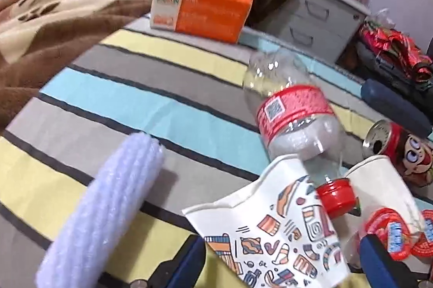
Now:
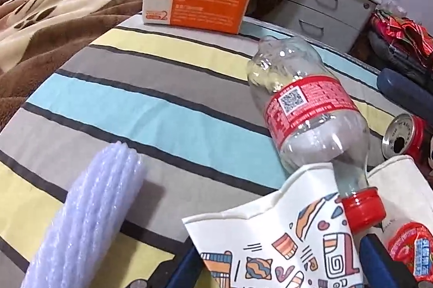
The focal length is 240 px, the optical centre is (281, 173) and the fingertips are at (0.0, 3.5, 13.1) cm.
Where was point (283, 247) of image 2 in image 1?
[267, 227]
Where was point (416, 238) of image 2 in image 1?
[389, 221]
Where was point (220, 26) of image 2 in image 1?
[221, 35]
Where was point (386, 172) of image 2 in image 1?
[365, 169]
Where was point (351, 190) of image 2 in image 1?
[327, 179]
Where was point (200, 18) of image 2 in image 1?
[204, 26]
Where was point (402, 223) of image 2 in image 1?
[376, 208]
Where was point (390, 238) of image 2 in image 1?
[366, 221]
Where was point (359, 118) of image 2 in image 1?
[335, 122]
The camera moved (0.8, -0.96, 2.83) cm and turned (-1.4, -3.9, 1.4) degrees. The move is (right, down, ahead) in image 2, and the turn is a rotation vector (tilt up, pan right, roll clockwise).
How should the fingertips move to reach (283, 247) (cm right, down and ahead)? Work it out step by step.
Match in image 1: (267, 227)
Lens distortion: too large to triangulate
Depth ≈ 10.1 cm
Right of the camera ≈ 0.1 cm
Down from the camera ≈ 3.3 cm
Offset = (right, down, depth) - fingertips = (0.1, 3.3, 10.1) - (0.0, 3.5, 13.1) = (0.1, -0.2, -3.0) cm
Between the fingers? maybe
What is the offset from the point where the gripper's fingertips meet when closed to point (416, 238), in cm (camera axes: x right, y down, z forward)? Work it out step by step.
Match in image 1: (389, 221)
Lens distortion: too large to triangulate
Depth ≈ 11.6 cm
Right of the camera ≈ 7.6 cm
Down from the camera ≈ 3.7 cm
Offset = (right, down, depth) - fingertips = (7.6, 3.7, 11.6) - (0.0, 3.5, 13.1) = (7.6, 0.2, -1.5) cm
Between the fingers? no
